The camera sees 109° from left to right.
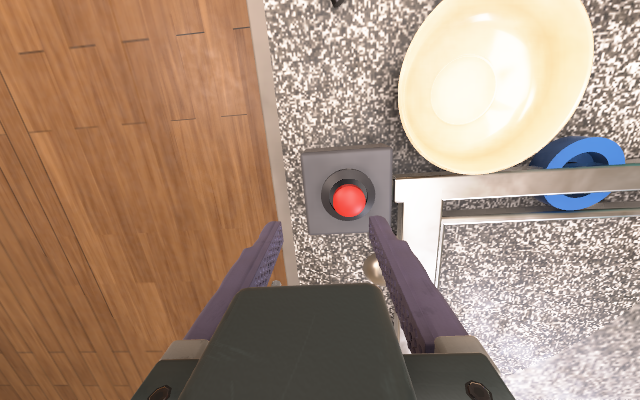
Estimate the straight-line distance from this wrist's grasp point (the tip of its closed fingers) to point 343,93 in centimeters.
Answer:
15.4

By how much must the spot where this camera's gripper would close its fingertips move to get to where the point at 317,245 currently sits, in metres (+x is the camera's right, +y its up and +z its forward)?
(-0.007, -0.038, 0.133)

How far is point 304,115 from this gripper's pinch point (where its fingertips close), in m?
0.142

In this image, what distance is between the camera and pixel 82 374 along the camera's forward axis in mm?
1788

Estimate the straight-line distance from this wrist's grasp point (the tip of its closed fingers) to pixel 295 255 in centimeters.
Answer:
15.4

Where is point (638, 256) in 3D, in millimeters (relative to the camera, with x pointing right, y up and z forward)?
(393, -70, 282)

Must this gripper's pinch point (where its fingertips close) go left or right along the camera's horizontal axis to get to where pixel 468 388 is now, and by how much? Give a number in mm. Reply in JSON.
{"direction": "right", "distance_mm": 26}

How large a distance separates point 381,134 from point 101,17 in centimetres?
147.6

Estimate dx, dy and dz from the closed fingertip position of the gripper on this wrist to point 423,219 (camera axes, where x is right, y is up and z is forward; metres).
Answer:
(0.112, -0.001, 0.088)

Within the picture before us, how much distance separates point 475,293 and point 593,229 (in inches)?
6.01

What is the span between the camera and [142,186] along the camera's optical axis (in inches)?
49.52

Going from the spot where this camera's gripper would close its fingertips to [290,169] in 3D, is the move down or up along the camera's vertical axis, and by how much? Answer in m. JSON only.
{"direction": "up", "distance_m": 0.057}

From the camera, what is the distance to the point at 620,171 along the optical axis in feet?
0.751

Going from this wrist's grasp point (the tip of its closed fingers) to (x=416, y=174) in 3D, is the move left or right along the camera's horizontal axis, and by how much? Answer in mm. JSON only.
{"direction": "right", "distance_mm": 101}

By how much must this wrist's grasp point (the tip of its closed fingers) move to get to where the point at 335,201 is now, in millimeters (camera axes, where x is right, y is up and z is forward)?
(10, 20, 43)

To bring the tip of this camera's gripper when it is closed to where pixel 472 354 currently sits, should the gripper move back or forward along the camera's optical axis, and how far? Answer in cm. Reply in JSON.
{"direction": "back", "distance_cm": 11.4}

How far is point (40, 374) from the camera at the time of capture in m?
1.814

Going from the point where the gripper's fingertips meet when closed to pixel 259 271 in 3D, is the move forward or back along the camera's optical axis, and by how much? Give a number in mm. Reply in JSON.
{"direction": "back", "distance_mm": 54}

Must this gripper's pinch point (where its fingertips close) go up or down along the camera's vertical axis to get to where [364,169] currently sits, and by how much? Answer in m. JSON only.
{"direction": "up", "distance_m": 0.051}

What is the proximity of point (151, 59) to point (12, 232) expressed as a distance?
142.9 centimetres
